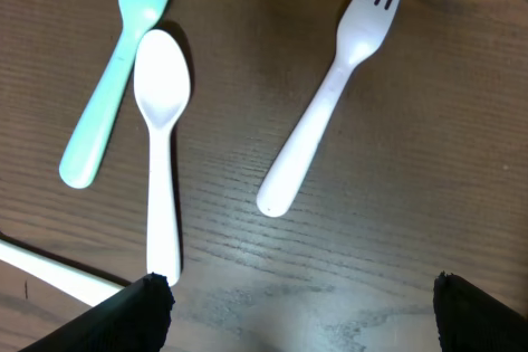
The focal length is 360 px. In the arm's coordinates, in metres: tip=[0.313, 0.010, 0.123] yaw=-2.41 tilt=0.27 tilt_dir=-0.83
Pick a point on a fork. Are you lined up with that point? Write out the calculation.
Fork: at (368, 15)
Going straight down, the gripper lands at: (298, 180)
Error right in the image ≈ 0.038 m
Error up in the image ≈ 0.095 m
Image right, in the arm's axes = (cos(yaw), sin(yaw)) = (cos(-2.41), sin(-2.41)) = (-0.744, -0.668)
Image up, in the arm's axes = (-sin(yaw), cos(yaw)) = (0.668, -0.744)
Move = error right × image right + error up × image up = 0.038 × (-0.744, -0.668) + 0.095 × (0.668, -0.744) = (0.035, -0.096) m
New position = tip + move = (0.313, 0.010) + (0.035, -0.096) = (0.348, -0.086) m
Length of the move = √(0.035² + (-0.096)²) = 0.102 m
Lined up (within 0.02 m)? 0.102 ≥ 0.02, so no
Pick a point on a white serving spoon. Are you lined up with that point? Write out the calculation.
White serving spoon: at (163, 87)
Going straight down, the gripper lands at: (298, 180)
Error right in the image ≈ -0.078 m
Error up in the image ≈ 0.055 m
Image right, in the arm's axes = (cos(yaw), sin(yaw)) = (cos(-2.41), sin(-2.41)) = (-0.744, -0.668)
Image up, in the arm's axes = (-sin(yaw), cos(yaw)) = (0.668, -0.744)
Move = error right × image right + error up × image up = -0.078 × (-0.744, -0.668) + 0.055 × (0.668, -0.744) = (0.095, 0.011) m
New position = tip + move = (0.313, 0.010) + (0.095, 0.011) = (0.408, 0.021) m
Length of the move = √(0.095² + 0.011²) = 0.096 m
Lined up (within 0.02 m)? 0.096 ≥ 0.02, so no
